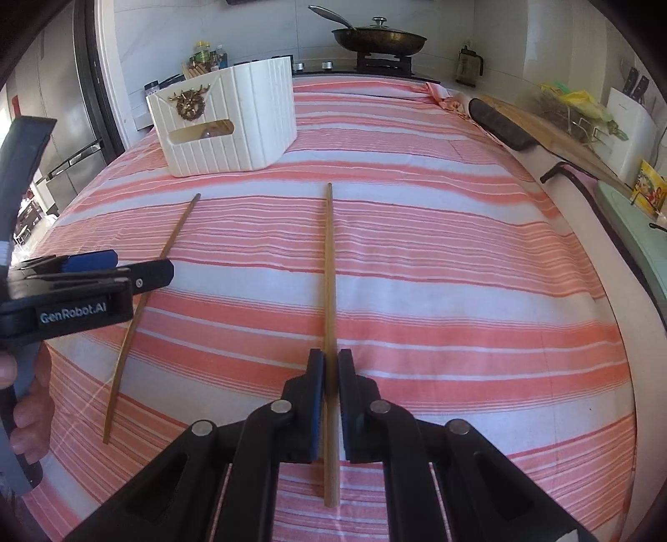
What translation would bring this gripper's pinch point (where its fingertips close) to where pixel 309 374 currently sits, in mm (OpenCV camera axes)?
(-9, -2, -32)

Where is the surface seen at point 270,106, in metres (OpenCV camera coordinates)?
(-0.062, -0.192, 0.215)

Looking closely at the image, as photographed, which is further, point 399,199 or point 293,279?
point 399,199

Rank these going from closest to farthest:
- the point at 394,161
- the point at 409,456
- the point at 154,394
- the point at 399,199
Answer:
the point at 409,456 < the point at 154,394 < the point at 399,199 < the point at 394,161

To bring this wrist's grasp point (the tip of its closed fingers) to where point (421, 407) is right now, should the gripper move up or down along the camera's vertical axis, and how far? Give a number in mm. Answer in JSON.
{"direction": "down", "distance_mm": 22}

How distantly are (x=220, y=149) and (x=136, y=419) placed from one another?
0.872ft

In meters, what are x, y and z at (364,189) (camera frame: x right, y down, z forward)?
(0.033, -0.090, 0.221)

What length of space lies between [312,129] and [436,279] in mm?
305

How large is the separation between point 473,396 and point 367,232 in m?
0.132

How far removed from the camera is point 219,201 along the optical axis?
221mm

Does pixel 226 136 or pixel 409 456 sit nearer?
pixel 409 456

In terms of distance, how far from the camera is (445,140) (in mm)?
302

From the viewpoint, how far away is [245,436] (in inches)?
2.45

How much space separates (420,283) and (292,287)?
3.17 inches

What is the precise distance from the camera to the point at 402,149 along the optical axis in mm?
275

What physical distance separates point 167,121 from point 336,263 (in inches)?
10.38

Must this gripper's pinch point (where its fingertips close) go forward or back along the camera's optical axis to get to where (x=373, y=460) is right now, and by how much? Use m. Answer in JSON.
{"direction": "back", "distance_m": 0.064}

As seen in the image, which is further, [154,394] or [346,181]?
[346,181]

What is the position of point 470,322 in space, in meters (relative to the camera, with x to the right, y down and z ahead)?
(0.085, 0.020, 0.137)

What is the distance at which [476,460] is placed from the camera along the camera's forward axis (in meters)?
0.051

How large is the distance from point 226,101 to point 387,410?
278 millimetres

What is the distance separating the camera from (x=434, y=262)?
6.50 inches

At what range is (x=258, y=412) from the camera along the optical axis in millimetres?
73

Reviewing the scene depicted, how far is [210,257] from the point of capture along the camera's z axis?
0.580 ft

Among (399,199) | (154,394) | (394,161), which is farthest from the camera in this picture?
(394,161)

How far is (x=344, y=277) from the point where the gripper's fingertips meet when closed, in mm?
55

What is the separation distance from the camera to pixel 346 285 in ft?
0.515
